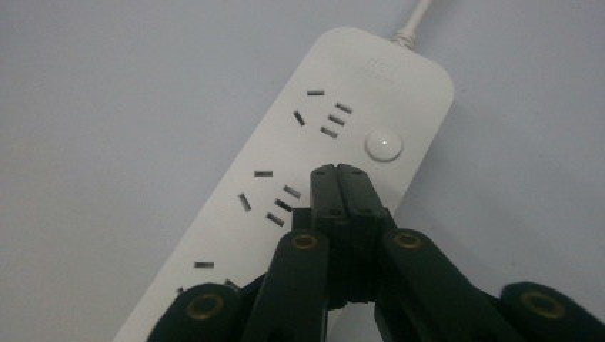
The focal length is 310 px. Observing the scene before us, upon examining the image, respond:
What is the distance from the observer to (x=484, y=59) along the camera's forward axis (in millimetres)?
168

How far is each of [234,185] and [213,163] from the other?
42 millimetres

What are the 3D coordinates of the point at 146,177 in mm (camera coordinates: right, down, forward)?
(-82, 4, 163)

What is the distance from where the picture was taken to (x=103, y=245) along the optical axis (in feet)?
0.505

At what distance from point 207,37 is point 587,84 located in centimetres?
20.9

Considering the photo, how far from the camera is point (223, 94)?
0.570 ft

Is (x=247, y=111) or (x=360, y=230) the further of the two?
(x=247, y=111)

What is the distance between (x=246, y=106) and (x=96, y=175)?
0.088 m

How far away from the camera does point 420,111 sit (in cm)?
12.9

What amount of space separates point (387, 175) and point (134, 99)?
147 mm

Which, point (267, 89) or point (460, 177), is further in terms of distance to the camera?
point (267, 89)

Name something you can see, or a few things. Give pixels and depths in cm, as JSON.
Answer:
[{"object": "white power strip", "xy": [300, 177], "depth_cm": 12.5}]

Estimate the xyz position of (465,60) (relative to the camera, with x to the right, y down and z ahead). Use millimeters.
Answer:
(90, -60, 169)

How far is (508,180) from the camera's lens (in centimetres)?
14.9

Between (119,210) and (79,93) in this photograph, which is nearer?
(119,210)

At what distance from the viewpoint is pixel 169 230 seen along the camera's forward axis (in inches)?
6.06

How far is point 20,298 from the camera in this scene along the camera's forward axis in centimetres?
14.9

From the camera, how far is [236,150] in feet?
0.537
